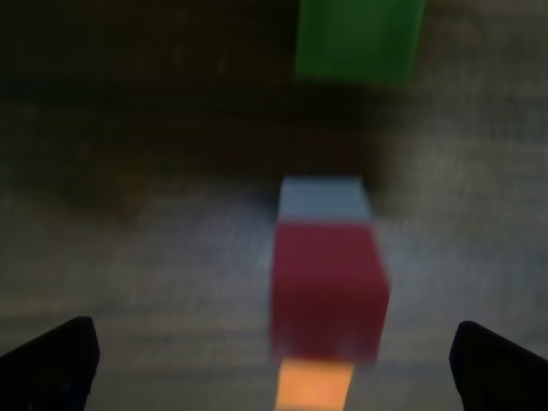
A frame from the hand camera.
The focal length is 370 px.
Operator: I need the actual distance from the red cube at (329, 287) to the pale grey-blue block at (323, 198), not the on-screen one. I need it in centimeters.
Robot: About 3.8 centimeters
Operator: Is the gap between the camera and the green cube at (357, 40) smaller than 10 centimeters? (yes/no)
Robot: Yes
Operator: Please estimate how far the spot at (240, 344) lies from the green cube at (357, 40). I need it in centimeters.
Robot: About 12.8 centimeters
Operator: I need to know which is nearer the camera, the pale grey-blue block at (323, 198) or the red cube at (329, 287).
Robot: The red cube
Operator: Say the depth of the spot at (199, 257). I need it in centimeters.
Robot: About 13.9 centimeters
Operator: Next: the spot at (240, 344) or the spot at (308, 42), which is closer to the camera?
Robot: The spot at (308, 42)
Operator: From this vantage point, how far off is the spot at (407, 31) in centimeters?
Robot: About 7.9 centimeters
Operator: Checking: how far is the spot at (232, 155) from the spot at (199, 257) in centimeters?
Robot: About 4.3 centimeters
